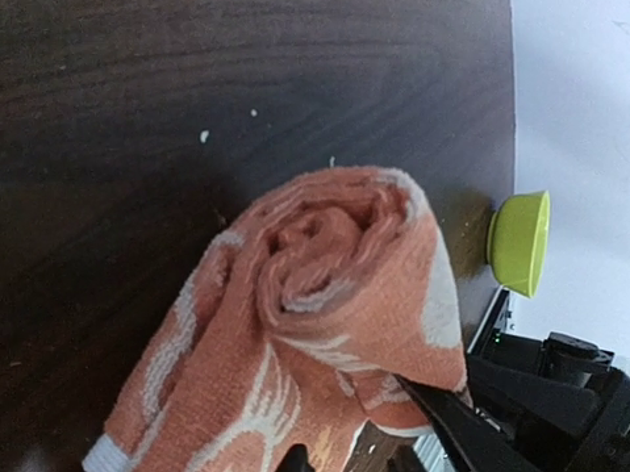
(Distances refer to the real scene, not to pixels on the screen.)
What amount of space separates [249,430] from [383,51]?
172mm

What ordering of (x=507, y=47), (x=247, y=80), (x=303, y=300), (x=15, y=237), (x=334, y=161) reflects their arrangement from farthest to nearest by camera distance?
(x=507, y=47)
(x=334, y=161)
(x=247, y=80)
(x=303, y=300)
(x=15, y=237)

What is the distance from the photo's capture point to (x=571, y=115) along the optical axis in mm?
476

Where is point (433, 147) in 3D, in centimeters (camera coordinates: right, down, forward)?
(7.3, -5.5, 26.4)

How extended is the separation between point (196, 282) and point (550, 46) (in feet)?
1.728

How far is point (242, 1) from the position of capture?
12.3cm

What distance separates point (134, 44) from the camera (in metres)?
0.097

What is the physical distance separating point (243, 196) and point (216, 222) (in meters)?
0.013

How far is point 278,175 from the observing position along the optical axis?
0.150 metres

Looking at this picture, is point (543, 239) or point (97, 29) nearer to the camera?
point (97, 29)

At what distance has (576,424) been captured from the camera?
132mm

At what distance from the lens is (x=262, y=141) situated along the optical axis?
0.141m

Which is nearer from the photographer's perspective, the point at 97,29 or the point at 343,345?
the point at 97,29

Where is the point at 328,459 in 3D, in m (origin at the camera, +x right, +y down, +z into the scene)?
(0.004, 0.092, 0.167)

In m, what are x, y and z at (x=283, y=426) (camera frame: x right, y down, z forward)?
(-0.011, 0.063, 0.138)

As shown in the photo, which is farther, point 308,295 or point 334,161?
point 334,161

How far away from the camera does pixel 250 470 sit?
0.403ft

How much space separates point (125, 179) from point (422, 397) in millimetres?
125

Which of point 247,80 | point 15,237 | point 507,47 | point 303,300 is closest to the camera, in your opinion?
point 15,237

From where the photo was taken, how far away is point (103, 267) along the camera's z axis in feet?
0.330

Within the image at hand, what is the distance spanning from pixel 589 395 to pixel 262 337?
0.401ft

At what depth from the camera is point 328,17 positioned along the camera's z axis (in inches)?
6.24

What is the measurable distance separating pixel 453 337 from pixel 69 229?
0.118 meters
